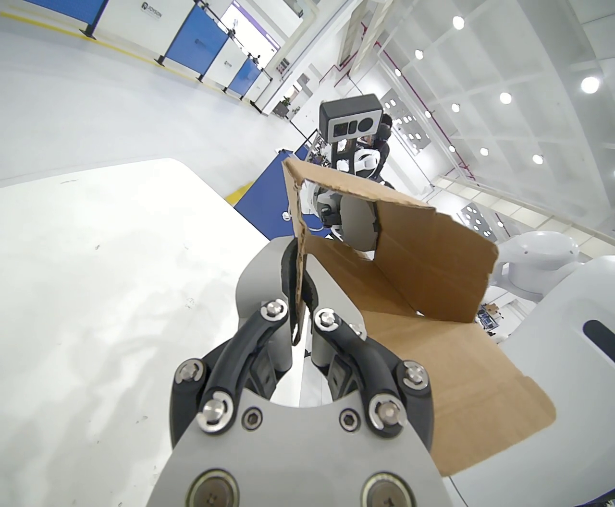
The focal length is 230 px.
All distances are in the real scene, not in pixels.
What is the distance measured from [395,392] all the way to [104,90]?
9.315ft

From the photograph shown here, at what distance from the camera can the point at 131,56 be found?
260.1cm

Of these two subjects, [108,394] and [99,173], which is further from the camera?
[99,173]

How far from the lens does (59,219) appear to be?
326 millimetres

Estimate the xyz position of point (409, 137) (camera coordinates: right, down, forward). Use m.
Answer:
(3.304, -3.669, 6.730)

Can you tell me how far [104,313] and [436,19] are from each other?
24.424 feet

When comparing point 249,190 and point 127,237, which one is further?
point 249,190

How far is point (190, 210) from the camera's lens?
577 mm

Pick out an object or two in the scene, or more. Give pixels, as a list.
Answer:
- open carton (422,269)

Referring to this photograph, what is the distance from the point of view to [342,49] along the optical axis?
6.225 meters

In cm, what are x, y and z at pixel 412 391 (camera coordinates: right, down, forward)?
(3.4, 3.9, 6.7)

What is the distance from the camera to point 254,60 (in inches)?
194.97

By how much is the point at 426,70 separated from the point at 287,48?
3.680 metres

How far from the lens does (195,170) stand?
218.9 cm

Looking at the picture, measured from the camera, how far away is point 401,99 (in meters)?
6.536

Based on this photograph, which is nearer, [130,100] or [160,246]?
[160,246]

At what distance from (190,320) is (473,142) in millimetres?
8218

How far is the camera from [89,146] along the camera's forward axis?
4.496 feet
